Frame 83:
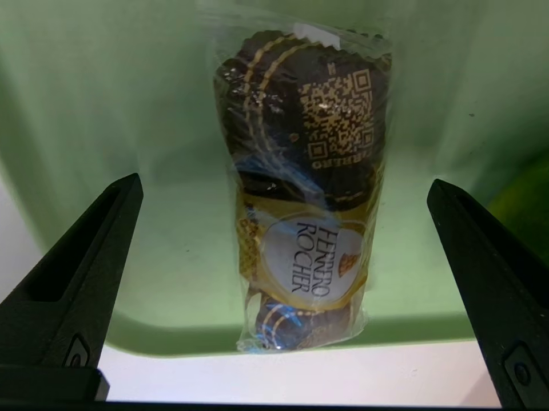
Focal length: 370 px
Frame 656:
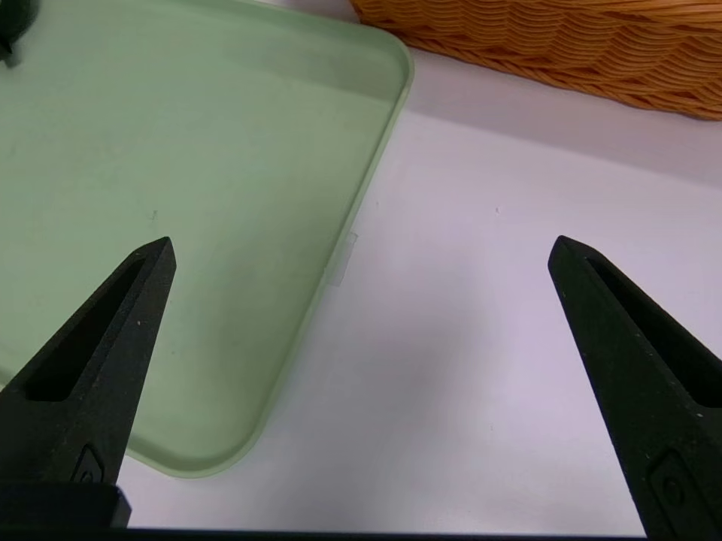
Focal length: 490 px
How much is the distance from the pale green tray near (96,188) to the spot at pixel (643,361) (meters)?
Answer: 0.28 m.
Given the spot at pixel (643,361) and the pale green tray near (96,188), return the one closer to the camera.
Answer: The spot at pixel (643,361).
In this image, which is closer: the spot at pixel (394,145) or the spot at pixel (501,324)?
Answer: The spot at pixel (501,324).
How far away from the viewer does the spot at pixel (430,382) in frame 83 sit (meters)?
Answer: 0.25 m.
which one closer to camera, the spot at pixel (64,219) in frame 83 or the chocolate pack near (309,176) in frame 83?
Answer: The chocolate pack near (309,176) in frame 83.
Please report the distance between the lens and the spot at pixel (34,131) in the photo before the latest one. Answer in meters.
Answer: 0.11 m.
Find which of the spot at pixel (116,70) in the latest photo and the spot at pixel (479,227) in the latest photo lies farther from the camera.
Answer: The spot at pixel (116,70) in the latest photo.
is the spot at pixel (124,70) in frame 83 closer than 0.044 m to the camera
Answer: No.
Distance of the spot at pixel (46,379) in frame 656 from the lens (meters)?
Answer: 0.07 m.
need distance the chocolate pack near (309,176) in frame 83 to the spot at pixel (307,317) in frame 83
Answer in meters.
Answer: 0.05 m.
